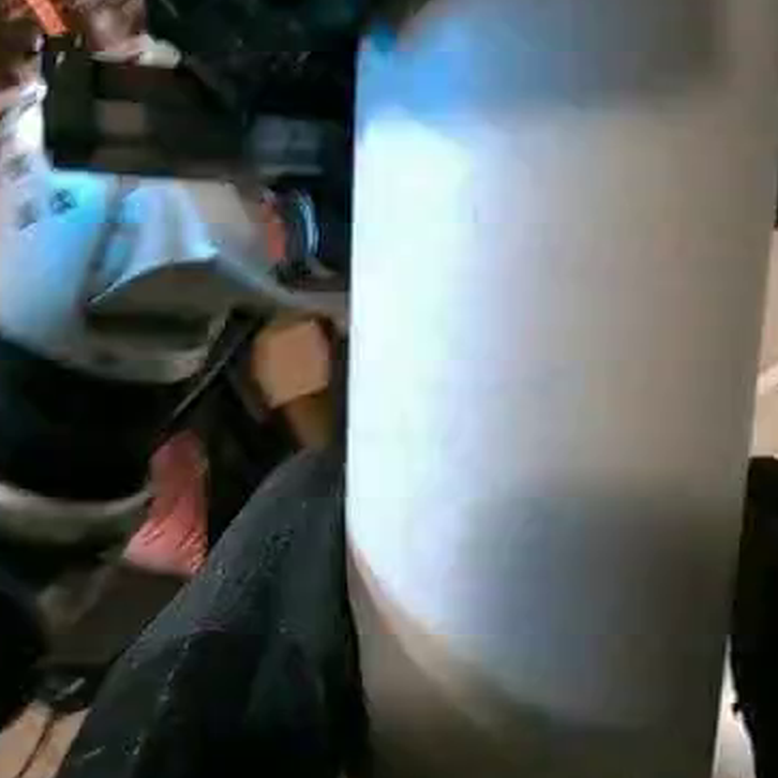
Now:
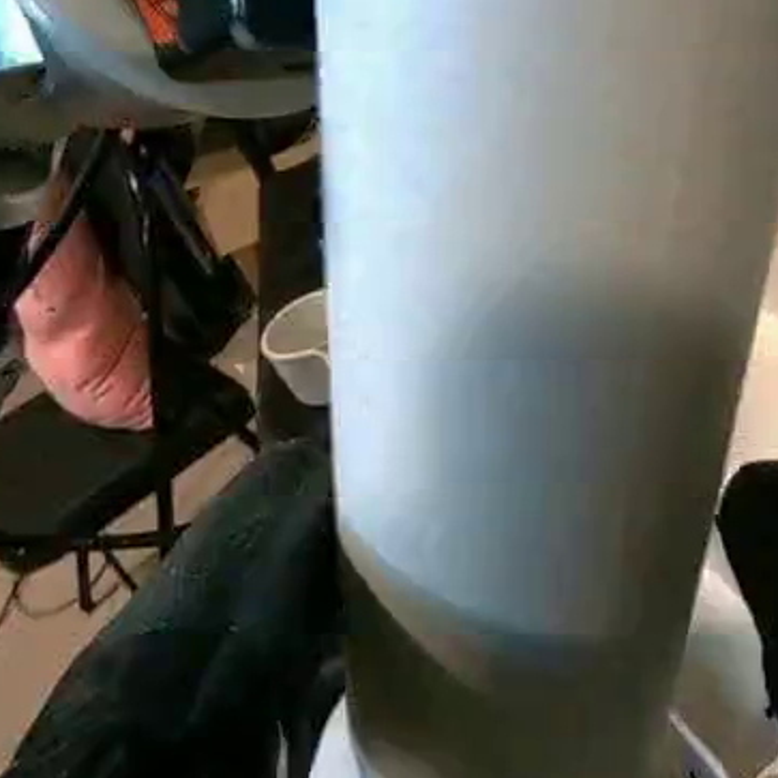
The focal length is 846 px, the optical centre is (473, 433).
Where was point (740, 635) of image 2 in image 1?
out of view
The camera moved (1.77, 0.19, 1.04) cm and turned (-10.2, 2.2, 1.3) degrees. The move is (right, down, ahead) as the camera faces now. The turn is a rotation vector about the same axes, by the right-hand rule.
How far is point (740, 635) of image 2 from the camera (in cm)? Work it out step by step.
In image 1: out of view, so can't triangulate
Estimated depth ≈ 23.2 cm
